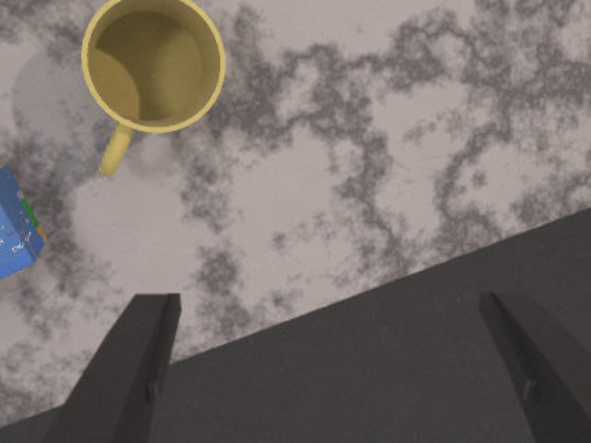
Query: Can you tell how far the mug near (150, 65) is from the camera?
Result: Around 42.0 cm.
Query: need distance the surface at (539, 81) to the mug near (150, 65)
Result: Around 32.0 cm.
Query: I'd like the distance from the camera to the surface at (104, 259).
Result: About 44.3 cm.
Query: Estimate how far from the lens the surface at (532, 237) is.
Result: Roughly 169.0 cm.
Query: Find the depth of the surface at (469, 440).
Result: 177.5 cm from the camera.
